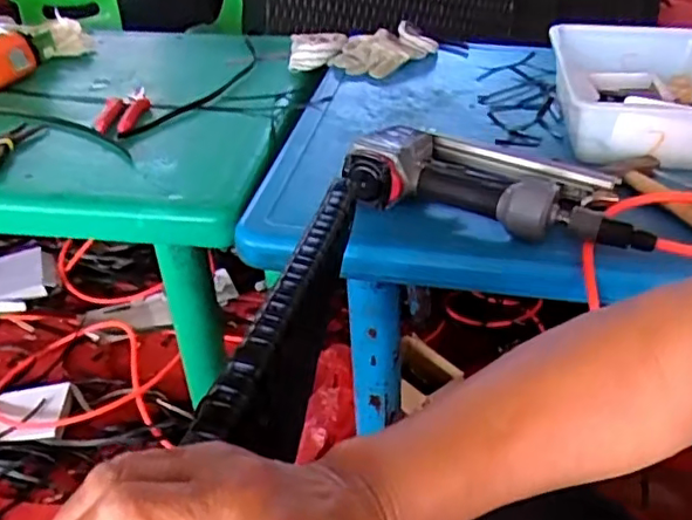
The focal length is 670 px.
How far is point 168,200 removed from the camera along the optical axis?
2.341 feet

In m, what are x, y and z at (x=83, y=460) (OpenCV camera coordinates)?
(-0.400, 0.307, 1.031)

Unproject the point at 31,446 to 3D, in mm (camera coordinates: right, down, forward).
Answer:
(-487, 289, 1048)

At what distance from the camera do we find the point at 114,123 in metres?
0.864

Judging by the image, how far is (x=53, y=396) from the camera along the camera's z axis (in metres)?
1.133

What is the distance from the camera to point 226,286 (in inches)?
53.65

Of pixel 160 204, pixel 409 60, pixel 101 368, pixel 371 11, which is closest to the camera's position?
pixel 160 204

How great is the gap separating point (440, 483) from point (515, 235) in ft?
1.225

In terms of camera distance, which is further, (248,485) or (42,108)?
(42,108)

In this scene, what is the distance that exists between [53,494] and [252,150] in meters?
0.607

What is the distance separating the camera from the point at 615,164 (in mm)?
720

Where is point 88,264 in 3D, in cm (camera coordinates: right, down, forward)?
(-55.8, 0.9, 147.3)

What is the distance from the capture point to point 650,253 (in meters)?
0.569

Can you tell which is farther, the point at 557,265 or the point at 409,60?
the point at 409,60

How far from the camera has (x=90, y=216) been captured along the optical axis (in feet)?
2.328

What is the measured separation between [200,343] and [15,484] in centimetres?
39.6

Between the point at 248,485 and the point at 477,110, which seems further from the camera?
the point at 477,110

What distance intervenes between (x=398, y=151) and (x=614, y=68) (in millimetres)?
430

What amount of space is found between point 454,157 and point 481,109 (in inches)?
8.08

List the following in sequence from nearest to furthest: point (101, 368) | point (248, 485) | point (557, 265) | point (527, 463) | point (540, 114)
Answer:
point (248, 485) → point (527, 463) → point (557, 265) → point (540, 114) → point (101, 368)

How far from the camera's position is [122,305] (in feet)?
4.577

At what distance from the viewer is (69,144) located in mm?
831

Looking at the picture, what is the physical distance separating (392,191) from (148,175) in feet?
0.947
